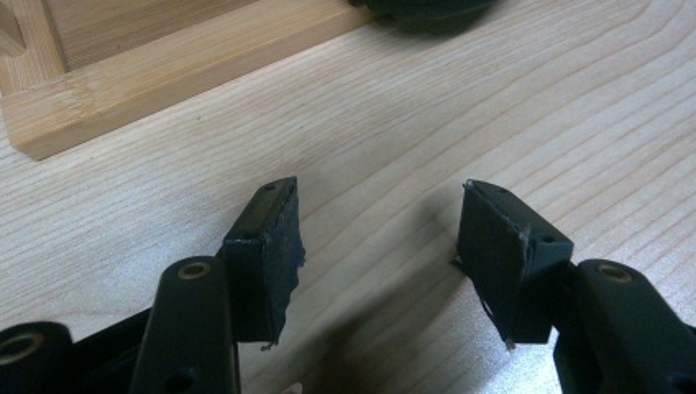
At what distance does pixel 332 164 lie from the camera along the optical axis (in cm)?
11.7

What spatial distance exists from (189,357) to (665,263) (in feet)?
0.43

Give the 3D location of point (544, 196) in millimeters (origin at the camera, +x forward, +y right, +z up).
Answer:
(115, 64, 0)

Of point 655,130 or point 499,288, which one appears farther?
point 655,130

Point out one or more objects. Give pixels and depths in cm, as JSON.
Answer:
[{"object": "bare table", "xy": [460, 115], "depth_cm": 12.5}]

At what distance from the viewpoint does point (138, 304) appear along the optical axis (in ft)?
0.33

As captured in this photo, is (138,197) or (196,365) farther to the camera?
(138,197)

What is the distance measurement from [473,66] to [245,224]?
0.11 m

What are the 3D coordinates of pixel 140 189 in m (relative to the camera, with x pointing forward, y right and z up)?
(0.113, -0.066, 0.002)

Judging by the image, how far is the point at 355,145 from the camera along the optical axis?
0.12 m

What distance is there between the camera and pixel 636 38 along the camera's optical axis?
0.14 metres

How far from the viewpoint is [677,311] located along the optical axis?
0.334ft

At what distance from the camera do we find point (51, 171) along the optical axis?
11.5 centimetres

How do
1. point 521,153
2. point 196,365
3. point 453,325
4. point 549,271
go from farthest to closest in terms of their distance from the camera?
1. point 521,153
2. point 453,325
3. point 549,271
4. point 196,365

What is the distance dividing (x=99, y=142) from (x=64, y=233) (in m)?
0.03

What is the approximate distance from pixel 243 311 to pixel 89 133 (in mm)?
90

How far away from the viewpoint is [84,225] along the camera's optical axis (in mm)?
109

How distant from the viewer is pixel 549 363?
0.10 m
